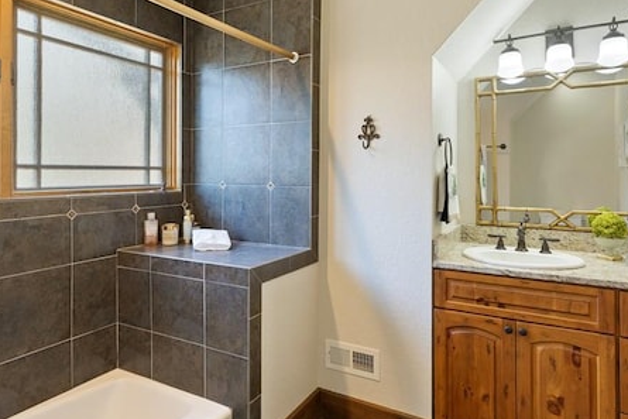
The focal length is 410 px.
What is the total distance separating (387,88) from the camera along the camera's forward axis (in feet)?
6.56

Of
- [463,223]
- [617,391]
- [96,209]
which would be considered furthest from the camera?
[463,223]

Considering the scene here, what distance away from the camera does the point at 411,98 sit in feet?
6.38

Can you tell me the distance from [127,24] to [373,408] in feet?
7.73

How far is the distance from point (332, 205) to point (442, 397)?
1.05 metres

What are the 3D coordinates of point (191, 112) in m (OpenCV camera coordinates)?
(-0.76, -0.61, 2.46)

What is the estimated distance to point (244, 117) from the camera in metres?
2.28

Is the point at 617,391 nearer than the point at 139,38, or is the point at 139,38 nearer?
the point at 617,391

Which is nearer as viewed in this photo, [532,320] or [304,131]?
[532,320]

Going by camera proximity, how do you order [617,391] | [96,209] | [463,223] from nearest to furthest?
1. [617,391]
2. [96,209]
3. [463,223]

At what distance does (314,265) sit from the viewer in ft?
7.26

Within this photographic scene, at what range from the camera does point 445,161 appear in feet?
6.95

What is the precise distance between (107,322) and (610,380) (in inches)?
88.4

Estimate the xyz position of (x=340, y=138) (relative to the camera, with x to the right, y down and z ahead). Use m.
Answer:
(0.14, -0.38, 2.14)

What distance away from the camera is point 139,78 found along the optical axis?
2.24 m

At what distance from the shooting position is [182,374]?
6.32 feet

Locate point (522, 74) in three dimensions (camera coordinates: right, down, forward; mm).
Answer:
(1183, -774, 2272)

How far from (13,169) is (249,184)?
1.09m

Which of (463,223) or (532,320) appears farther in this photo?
(463,223)

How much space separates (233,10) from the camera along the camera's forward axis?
2.27 m

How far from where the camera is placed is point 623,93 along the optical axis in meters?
2.09

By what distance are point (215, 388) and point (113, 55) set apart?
1.74 metres

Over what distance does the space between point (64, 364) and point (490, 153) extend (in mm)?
2480
